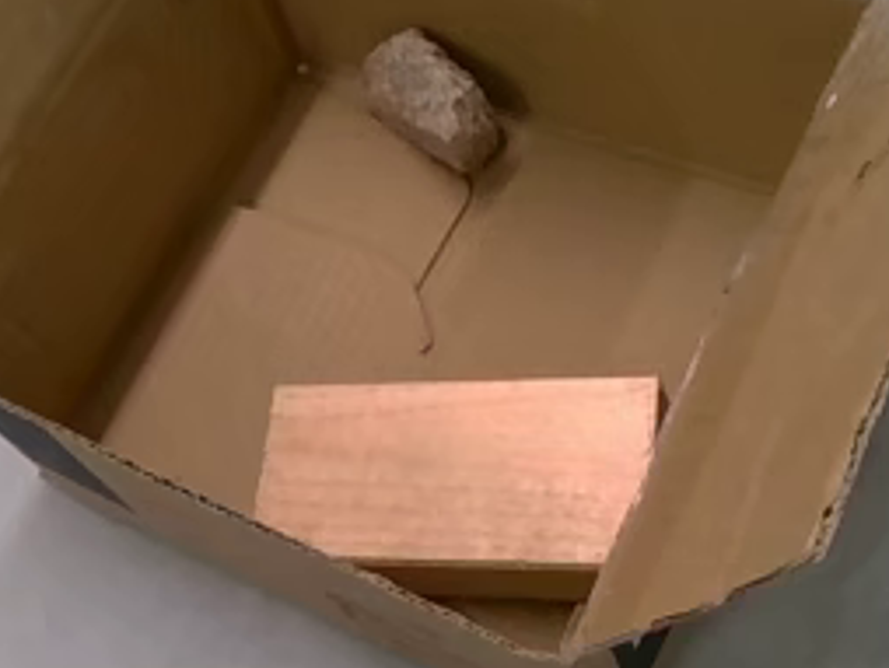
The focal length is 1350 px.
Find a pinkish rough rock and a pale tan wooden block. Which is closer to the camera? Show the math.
Pinkish rough rock: at (421, 92), depth ~ 48.3 cm
Pale tan wooden block: at (460, 487), depth ~ 41.5 cm
Depths: 41.5 < 48.3
Closer to the camera: pale tan wooden block
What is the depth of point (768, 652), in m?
0.41
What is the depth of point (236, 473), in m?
0.49
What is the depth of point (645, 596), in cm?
30.0
